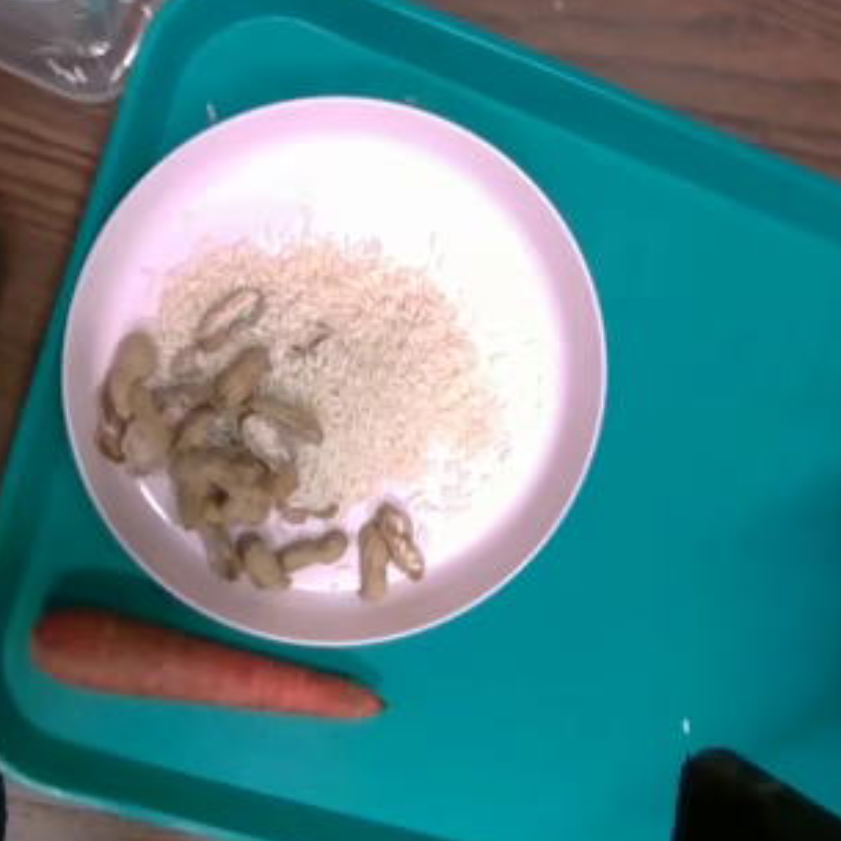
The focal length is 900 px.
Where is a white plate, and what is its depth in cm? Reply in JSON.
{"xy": [348, 169], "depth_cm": 30.7}
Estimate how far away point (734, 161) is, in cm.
31.9
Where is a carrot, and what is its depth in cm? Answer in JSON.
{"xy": [103, 652], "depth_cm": 30.5}
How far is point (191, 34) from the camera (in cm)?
29.5
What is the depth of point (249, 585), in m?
0.324
